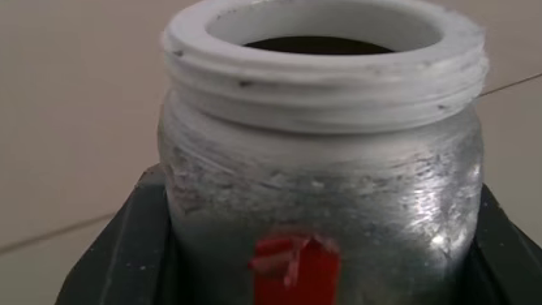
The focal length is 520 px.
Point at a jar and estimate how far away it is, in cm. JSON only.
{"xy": [318, 115], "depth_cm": 5.4}
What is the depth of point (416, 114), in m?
0.06
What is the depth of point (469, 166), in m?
0.06
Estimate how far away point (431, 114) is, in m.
0.06
